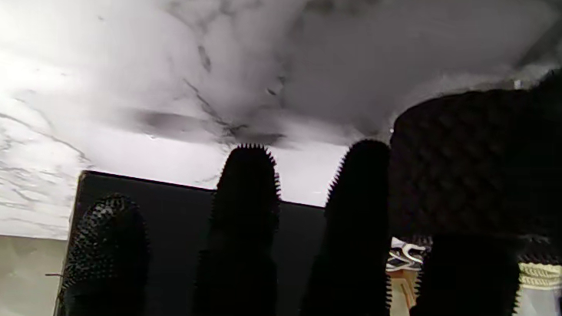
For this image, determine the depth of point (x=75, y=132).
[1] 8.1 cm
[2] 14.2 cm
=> [2] 14.2 cm
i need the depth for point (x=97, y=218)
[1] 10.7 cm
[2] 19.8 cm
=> [1] 10.7 cm
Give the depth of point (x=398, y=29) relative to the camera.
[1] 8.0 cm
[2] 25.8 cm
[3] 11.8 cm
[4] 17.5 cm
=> [1] 8.0 cm
